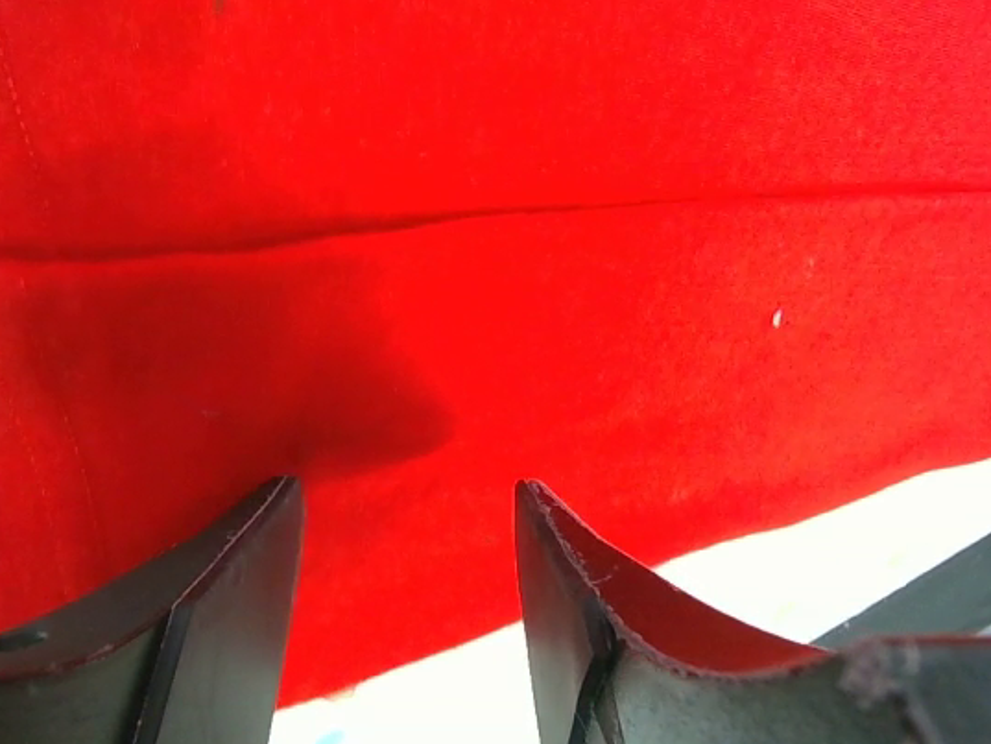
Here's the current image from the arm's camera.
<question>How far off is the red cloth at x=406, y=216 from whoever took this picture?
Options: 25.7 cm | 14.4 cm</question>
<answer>14.4 cm</answer>
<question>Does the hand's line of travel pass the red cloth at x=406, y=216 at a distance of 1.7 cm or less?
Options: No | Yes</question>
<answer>No</answer>
